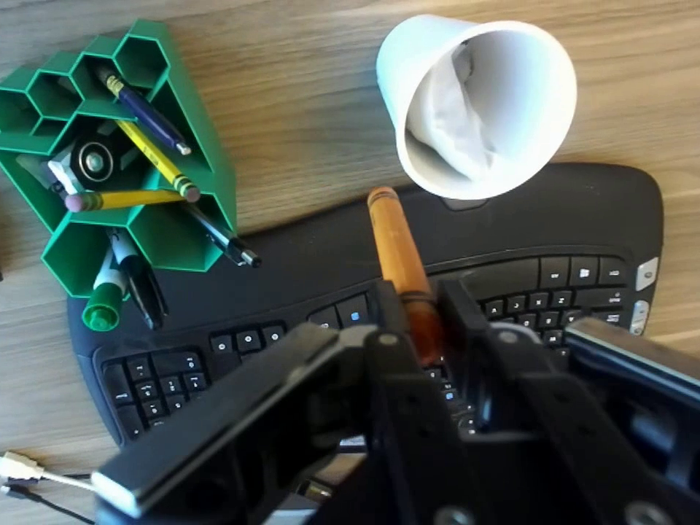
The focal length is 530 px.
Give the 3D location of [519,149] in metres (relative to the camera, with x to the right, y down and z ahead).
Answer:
(0.089, -0.059, 0.285)

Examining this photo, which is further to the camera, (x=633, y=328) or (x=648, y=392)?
(x=633, y=328)

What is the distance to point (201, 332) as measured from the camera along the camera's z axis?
39.7 cm

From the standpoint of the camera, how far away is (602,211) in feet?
1.336

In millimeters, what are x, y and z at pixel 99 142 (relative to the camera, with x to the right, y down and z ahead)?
(-133, -64, 279)

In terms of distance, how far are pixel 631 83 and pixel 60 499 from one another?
610 millimetres

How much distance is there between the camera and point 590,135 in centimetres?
39.5

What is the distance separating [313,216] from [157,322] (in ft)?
0.453

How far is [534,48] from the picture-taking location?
252 millimetres

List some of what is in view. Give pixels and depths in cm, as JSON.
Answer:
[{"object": "rack", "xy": [203, 138], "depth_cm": 29.3}, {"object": "white cup", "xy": [416, 51], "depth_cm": 26.6}, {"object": "crayon", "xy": [399, 243], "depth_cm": 18.6}]

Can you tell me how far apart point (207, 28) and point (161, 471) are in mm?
291

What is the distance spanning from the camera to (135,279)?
293 millimetres

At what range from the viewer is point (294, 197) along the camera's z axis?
38.1 cm

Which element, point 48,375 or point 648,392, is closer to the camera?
point 648,392

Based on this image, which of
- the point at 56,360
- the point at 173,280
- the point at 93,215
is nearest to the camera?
the point at 93,215

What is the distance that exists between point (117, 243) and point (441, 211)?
0.217 m

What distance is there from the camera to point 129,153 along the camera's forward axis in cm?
29.3

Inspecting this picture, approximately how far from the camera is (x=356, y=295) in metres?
0.399
